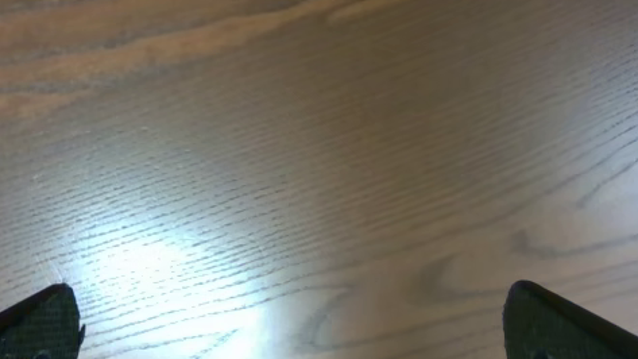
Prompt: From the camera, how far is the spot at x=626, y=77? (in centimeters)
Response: 30.8 centimetres

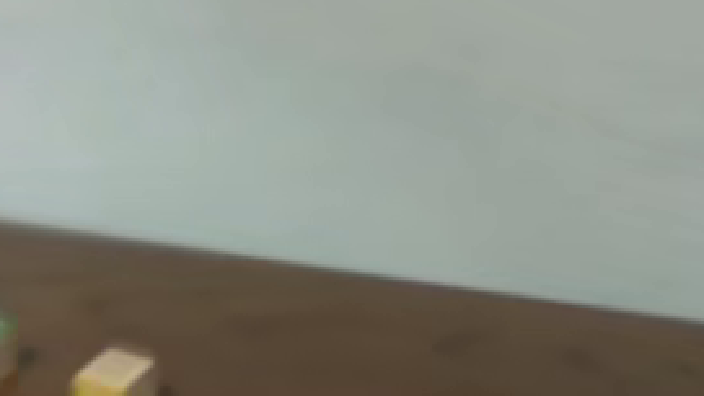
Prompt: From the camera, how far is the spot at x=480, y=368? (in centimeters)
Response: 53.3 centimetres

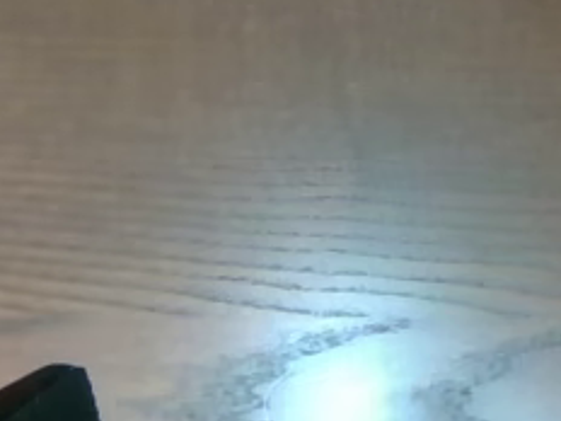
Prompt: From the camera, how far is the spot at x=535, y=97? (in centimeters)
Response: 29.1 centimetres

